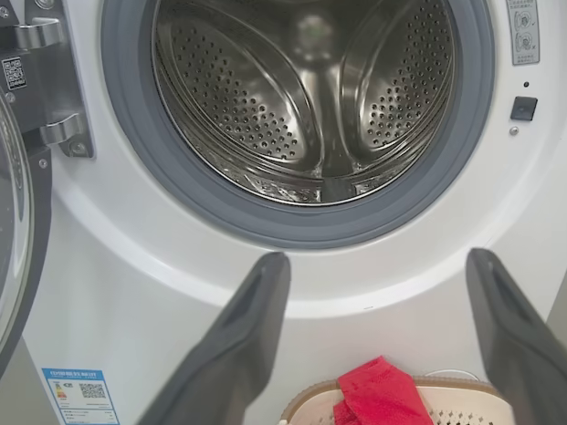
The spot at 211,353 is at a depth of 8 centimetres.
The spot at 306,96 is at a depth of 77 centimetres.
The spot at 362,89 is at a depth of 75 centimetres.
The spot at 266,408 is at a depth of 57 centimetres.
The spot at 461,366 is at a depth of 53 centimetres.
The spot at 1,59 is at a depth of 35 centimetres.
